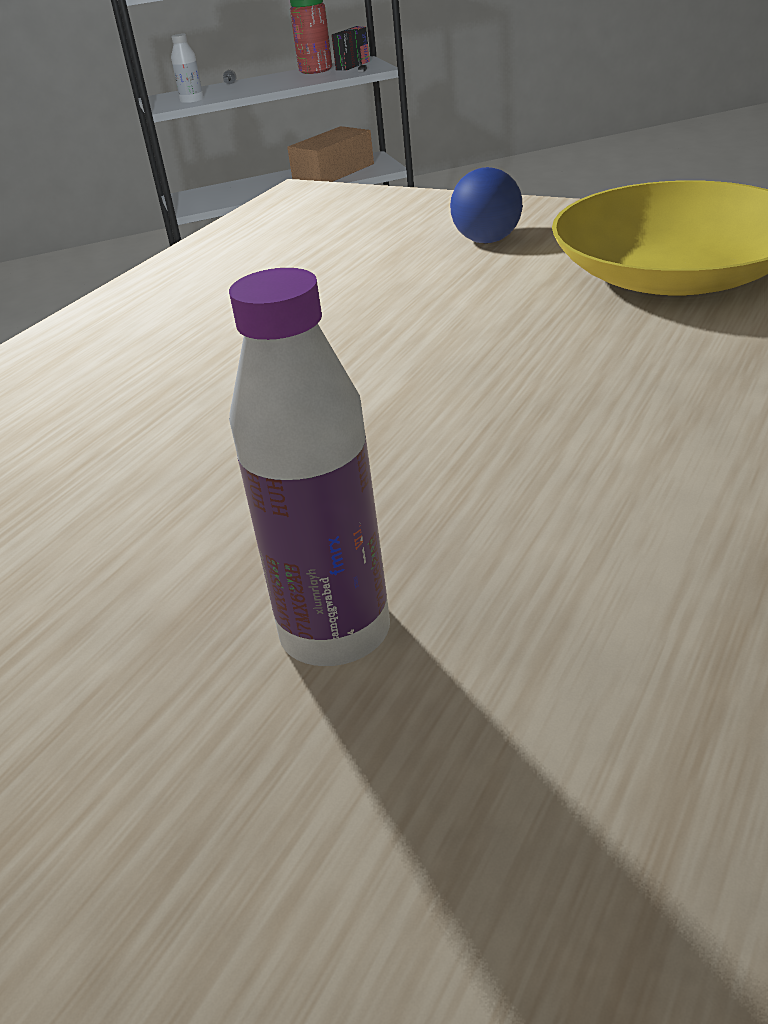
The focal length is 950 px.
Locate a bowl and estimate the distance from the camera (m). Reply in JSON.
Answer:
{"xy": [669, 236], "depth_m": 0.715}

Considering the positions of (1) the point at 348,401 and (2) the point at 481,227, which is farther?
(2) the point at 481,227

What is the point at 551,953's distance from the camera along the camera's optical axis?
28.6 cm

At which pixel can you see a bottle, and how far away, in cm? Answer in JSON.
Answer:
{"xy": [306, 473], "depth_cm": 33.8}

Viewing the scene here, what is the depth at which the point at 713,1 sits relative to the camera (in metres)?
3.66

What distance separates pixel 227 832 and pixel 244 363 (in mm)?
164

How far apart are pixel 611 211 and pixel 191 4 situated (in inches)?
113.65

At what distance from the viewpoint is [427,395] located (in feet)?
1.87

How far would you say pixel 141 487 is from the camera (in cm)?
51.9

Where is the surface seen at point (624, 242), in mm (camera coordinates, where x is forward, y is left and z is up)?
(712, -180, 202)

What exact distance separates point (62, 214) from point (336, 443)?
3.33 m

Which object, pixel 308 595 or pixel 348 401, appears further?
pixel 308 595

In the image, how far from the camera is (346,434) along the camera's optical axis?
339 mm

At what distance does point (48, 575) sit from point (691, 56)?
157.77 inches

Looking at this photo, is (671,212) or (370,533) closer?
(370,533)

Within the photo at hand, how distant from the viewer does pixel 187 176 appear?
133.15 inches

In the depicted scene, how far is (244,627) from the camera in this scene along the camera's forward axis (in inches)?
16.48

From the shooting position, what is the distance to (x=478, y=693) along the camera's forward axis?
1.224 feet

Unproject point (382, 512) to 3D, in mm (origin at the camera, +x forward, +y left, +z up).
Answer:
(478, 1, 0)
